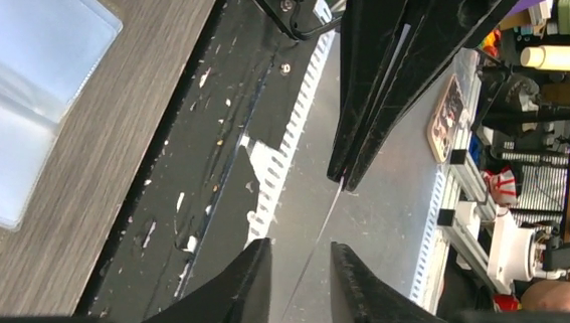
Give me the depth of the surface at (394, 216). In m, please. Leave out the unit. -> 0.58
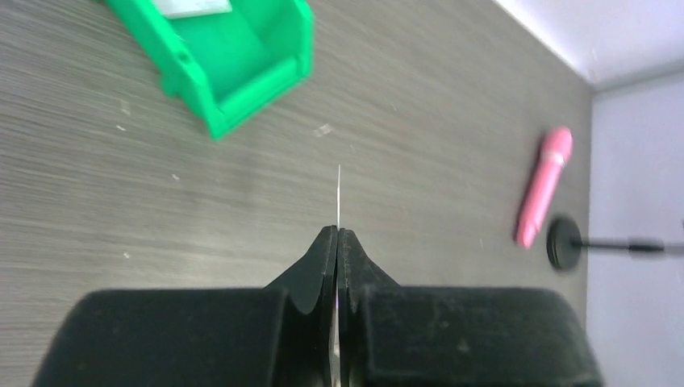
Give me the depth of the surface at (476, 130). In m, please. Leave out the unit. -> 0.54
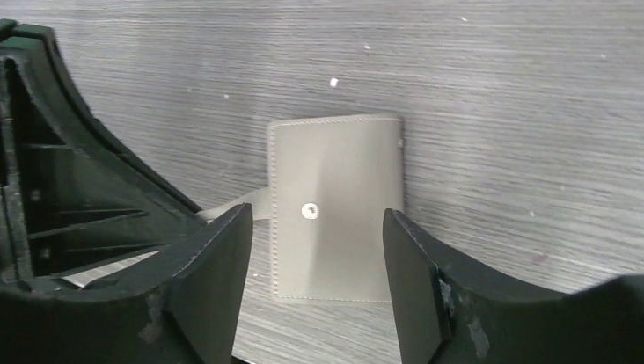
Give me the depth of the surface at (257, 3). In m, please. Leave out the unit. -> 0.26
